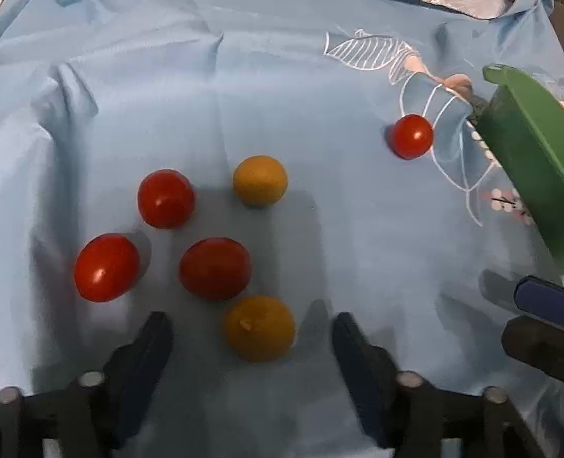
| the spot at (362,134) depth value | 8.0 inches |
| the spot at (207,288) depth value | 4.4 inches |
| the spot at (162,270) depth value | 5.0 inches |
| the spot at (382,146) depth value | 7.9 inches |
| the spot at (406,245) depth value | 6.5 inches |
| the spot at (321,207) depth value | 6.5 inches |
